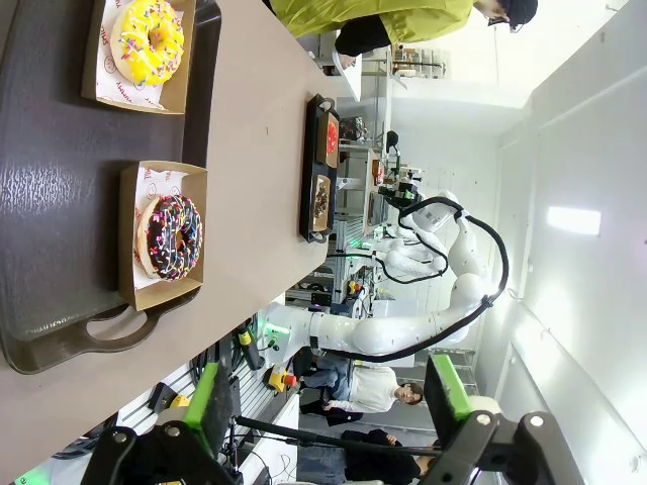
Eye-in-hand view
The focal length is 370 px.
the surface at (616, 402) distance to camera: 1.73 m
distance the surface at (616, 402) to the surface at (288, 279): 2.43 m
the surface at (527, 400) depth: 3.32 m
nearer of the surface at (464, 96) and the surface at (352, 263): The surface at (352, 263)
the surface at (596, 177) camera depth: 2.37 m
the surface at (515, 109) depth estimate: 3.89 m
